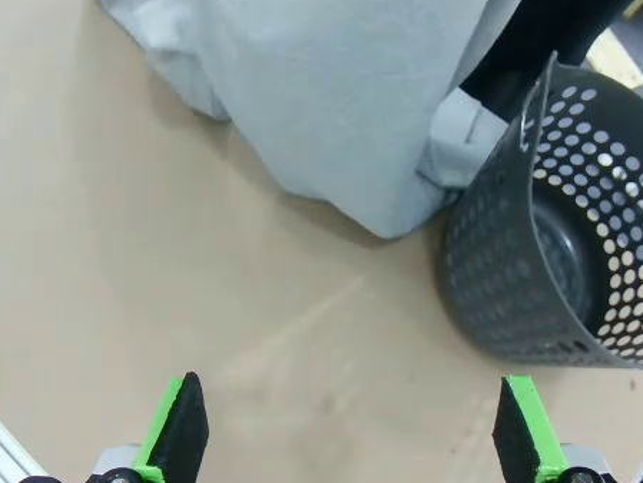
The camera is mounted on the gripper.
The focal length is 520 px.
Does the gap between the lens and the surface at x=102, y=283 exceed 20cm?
Yes.

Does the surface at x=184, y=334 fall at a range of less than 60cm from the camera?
Yes.

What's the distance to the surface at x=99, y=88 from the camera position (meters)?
Estimated at 0.493m.

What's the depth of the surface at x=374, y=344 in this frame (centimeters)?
Around 46.8cm.

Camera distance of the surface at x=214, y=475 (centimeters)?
The surface at x=214, y=475 sits about 40.2cm away.

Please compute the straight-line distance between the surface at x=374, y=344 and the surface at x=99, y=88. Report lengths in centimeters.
That's roughly 38.0cm.

